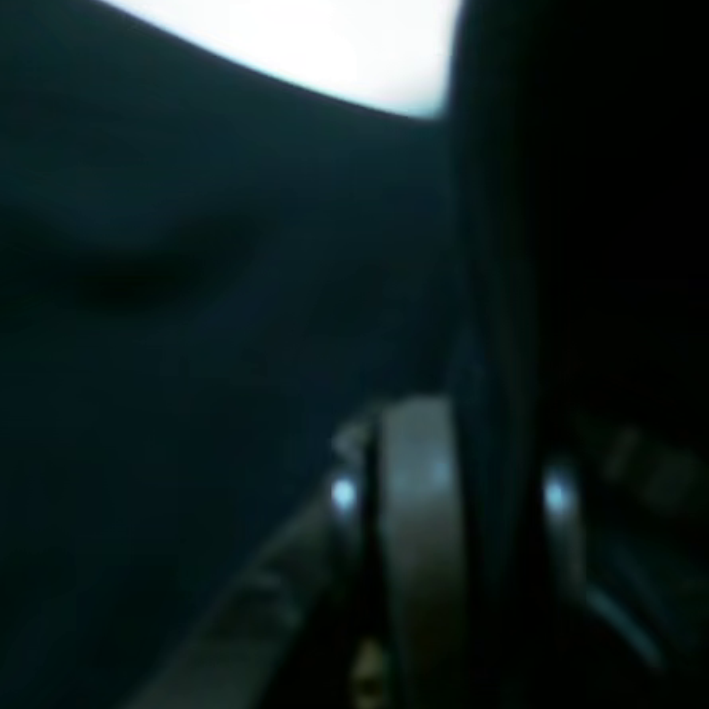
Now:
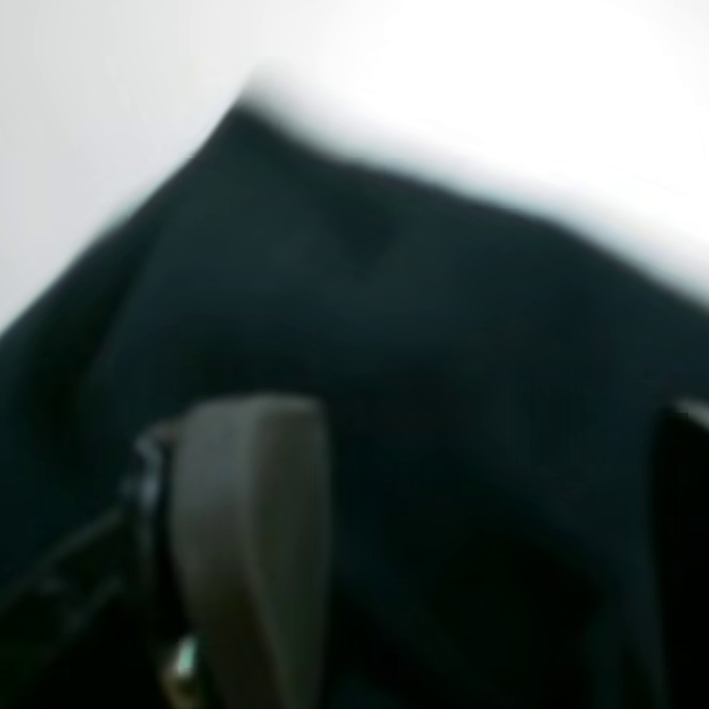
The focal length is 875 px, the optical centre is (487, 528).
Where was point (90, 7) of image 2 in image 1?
out of view
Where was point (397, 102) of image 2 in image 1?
out of view
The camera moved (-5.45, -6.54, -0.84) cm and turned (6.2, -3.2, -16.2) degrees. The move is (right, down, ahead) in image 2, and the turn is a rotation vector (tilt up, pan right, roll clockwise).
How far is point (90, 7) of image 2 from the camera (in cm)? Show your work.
Match in image 1: out of view, so can't triangulate
Estimated depth ≈ 25.4 cm
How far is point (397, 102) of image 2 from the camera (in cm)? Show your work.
Match in image 1: out of view, so can't triangulate
Estimated depth ≈ 25.1 cm
